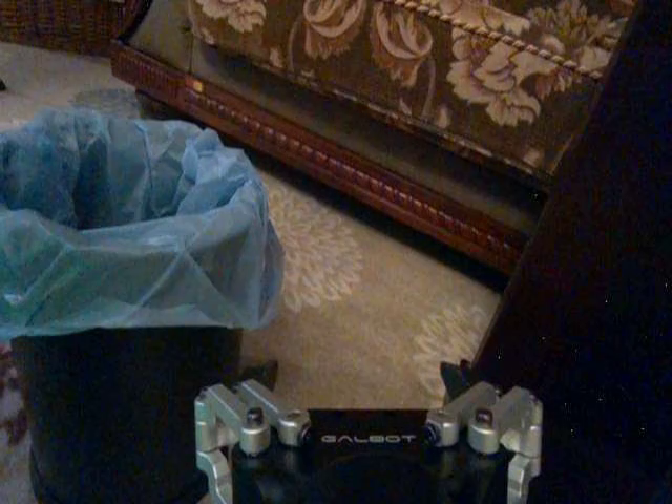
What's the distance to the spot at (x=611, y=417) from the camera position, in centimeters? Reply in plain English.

The spot at (x=611, y=417) is at a depth of 48.1 cm.

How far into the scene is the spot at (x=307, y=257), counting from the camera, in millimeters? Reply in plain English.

From where the picture was taken, the spot at (x=307, y=257) is about 812 mm away.

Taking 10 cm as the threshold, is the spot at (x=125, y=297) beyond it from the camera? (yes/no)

Yes.

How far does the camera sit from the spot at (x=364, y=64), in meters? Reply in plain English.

The spot at (x=364, y=64) lies at roughly 0.734 m from the camera.

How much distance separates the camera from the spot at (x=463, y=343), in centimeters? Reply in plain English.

The spot at (x=463, y=343) appears at a camera distance of 74.8 cm.

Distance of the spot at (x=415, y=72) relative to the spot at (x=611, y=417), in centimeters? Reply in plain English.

The spot at (x=415, y=72) lies at a distance from the spot at (x=611, y=417) of about 56.2 cm.

